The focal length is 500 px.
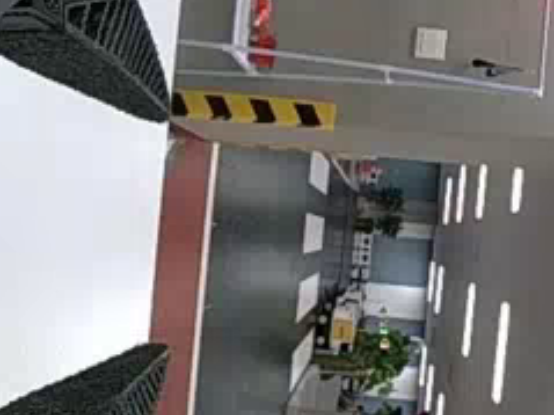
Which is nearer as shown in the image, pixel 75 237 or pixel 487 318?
pixel 75 237

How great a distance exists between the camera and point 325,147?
266.7cm

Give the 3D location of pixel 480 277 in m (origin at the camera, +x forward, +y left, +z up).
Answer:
(7.581, -3.259, -1.108)

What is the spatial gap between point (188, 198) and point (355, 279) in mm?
9969

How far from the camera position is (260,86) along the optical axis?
83.54 inches

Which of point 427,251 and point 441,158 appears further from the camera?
point 427,251

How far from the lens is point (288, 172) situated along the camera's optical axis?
17.468 feet

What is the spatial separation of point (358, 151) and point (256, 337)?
247.9 cm

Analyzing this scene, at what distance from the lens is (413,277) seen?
39.292 feet

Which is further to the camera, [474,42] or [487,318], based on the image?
[487,318]

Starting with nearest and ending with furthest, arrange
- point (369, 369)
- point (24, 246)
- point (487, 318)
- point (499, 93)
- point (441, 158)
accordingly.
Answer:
1. point (24, 246)
2. point (499, 93)
3. point (441, 158)
4. point (487, 318)
5. point (369, 369)

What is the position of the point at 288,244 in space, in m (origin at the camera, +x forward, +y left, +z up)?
(5.635, -0.153, -0.416)

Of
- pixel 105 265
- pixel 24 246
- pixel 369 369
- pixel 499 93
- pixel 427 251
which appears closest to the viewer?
pixel 24 246

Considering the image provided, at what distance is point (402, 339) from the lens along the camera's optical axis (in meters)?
9.14

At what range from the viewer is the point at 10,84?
1.194 ft

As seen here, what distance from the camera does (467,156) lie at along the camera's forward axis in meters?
2.44

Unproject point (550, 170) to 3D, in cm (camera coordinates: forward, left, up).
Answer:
(251.4, -147.2, 20.6)

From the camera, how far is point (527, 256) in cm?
526.9

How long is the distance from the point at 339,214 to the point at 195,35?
8598 mm

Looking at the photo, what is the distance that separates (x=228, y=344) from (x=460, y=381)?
623.1 centimetres

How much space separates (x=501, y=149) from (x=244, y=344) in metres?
2.75

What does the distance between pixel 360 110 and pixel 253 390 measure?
10.872 ft

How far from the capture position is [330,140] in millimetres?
2454
